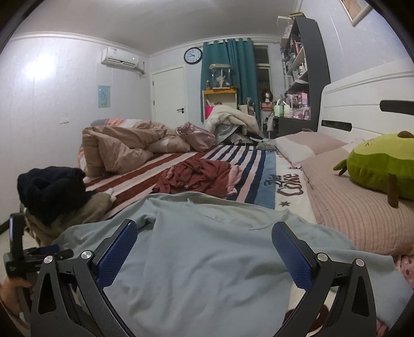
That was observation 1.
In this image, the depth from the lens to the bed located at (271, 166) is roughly 82.8 centimeters.
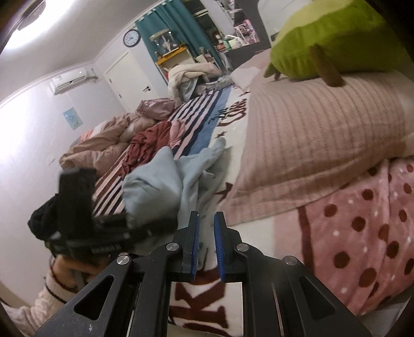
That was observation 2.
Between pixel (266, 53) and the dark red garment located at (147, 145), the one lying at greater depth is pixel (266, 53).
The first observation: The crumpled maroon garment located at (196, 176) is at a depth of 57.6 centimeters.
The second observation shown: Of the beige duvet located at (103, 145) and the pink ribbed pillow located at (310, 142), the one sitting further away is the beige duvet.
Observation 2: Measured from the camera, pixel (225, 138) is 43.0 centimeters away.
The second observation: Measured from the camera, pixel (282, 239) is 15.3 centimeters away.
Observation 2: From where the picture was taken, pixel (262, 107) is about 27.4 centimeters away.
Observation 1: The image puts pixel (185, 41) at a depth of 258.4 centimeters.
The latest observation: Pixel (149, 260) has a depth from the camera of 6.5 centimeters.
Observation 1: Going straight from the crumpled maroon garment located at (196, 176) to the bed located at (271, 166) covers 48.2 centimeters.
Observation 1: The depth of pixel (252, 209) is 42.2 centimeters.
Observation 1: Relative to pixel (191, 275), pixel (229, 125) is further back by 166.7 centimeters.
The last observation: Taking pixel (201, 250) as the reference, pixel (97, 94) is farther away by 240.9 centimeters.
